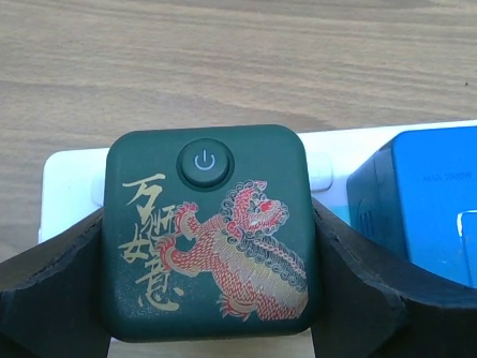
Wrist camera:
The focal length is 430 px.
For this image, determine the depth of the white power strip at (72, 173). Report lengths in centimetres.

Its depth is about 17.5 cm.

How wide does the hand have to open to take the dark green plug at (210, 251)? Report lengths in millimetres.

Around 51 mm across.

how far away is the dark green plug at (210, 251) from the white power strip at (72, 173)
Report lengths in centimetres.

~9.8 cm

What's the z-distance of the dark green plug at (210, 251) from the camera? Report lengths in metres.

Roughly 0.100 m.

